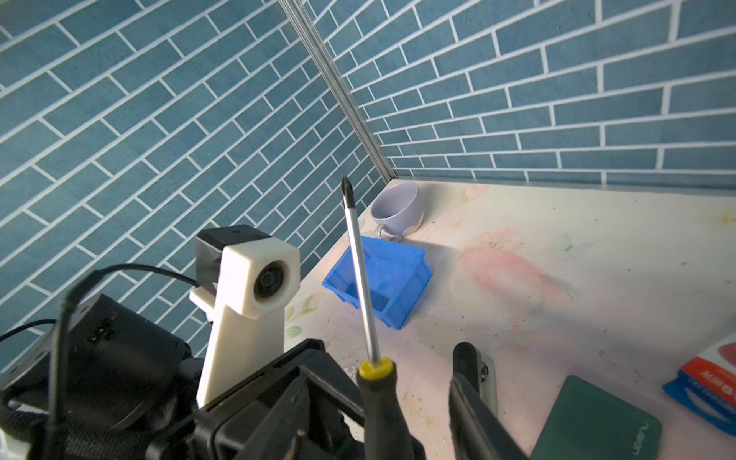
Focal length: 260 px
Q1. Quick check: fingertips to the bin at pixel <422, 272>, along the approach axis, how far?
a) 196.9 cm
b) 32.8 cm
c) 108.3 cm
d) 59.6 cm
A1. b

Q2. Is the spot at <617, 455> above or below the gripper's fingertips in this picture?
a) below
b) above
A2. a

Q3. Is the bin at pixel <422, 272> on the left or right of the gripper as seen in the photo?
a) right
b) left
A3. a

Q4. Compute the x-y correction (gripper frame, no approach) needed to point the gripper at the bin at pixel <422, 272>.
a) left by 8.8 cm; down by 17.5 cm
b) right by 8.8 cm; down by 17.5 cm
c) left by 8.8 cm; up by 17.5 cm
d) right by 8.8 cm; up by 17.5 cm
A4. b

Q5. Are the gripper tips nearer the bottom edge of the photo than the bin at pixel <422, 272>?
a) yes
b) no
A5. a

